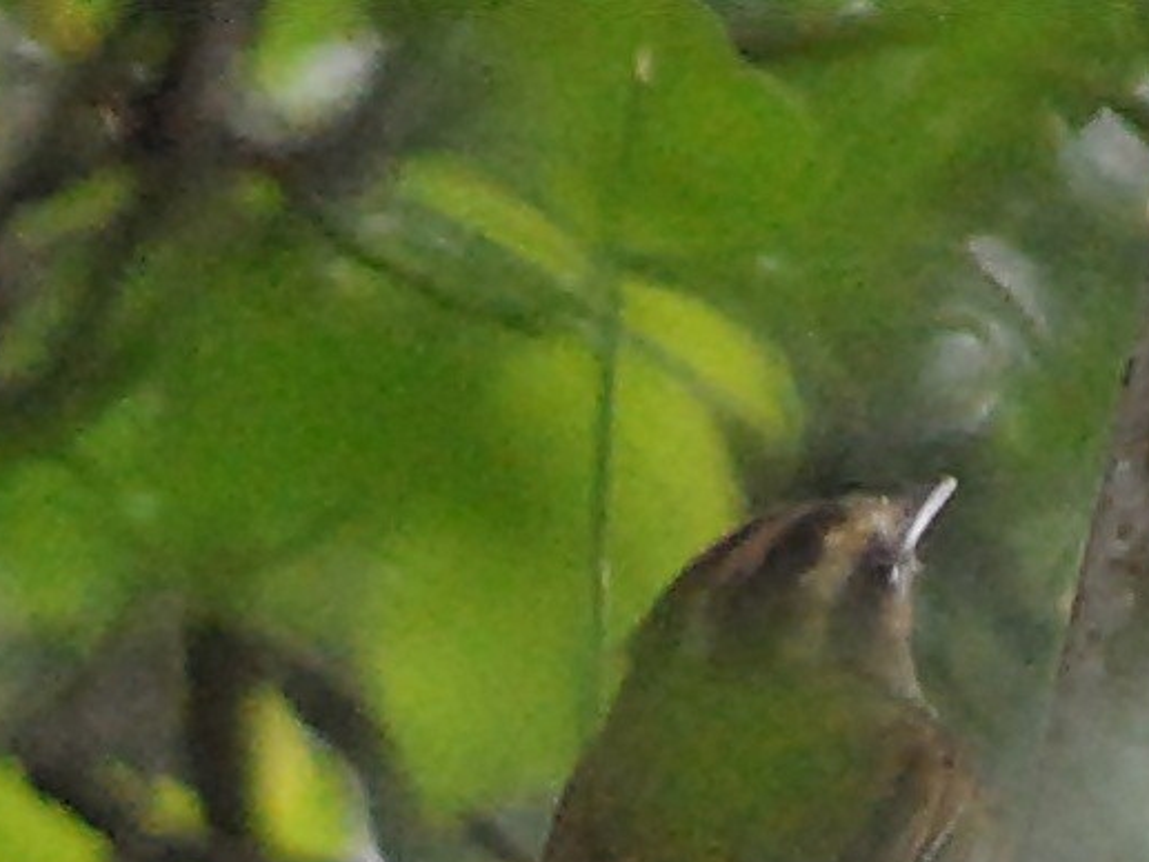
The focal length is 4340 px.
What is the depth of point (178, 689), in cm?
60.0
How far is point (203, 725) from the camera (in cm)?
59.5
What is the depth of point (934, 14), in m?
0.597
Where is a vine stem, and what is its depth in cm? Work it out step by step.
Location: (607, 389)
Endpoints: (587, 729), (641, 49)
Span in the image = √((641 − 587)² + (729 − 49)²) = 682 px
Actual span ≈ 9.5 cm
Distance from the camera = focal length × actual span ÷ span in the image = 4340 × 9.5 ÷ 682 = 60.5 cm
